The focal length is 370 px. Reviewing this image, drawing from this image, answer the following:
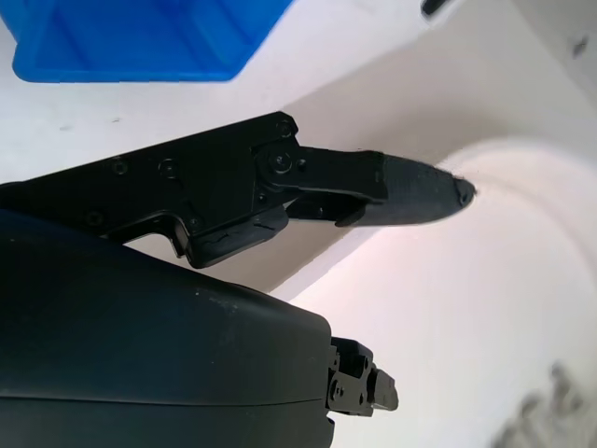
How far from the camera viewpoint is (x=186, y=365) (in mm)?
61

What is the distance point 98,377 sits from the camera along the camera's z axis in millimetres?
52

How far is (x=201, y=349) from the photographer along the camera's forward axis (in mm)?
64

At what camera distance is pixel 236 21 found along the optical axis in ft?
0.809

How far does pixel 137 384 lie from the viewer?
0.182 feet

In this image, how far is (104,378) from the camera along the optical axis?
52mm

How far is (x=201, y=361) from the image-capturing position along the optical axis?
64 millimetres
